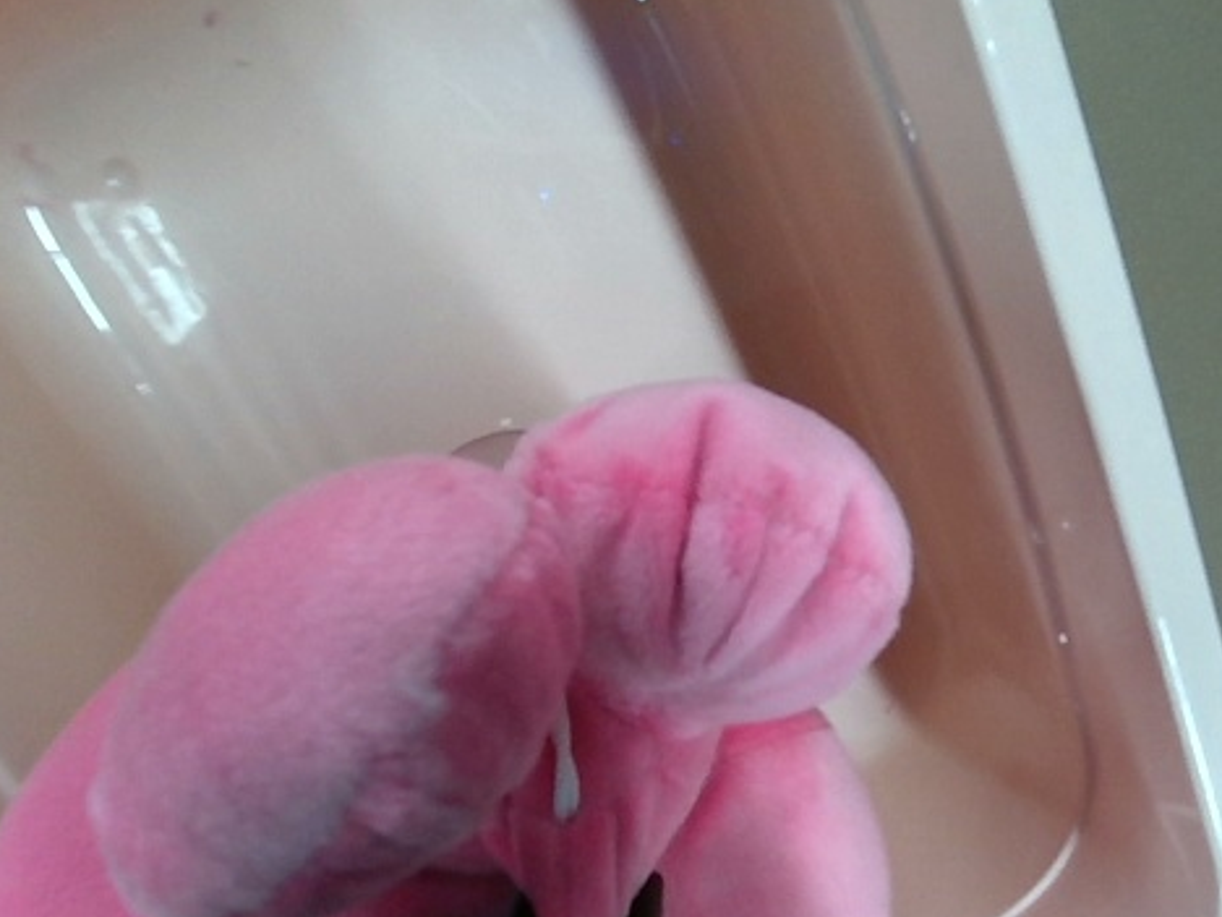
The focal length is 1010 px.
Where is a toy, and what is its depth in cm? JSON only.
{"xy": [455, 683], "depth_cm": 14.9}
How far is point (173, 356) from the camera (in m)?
0.280
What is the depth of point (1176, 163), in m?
0.296
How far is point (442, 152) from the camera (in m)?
0.272
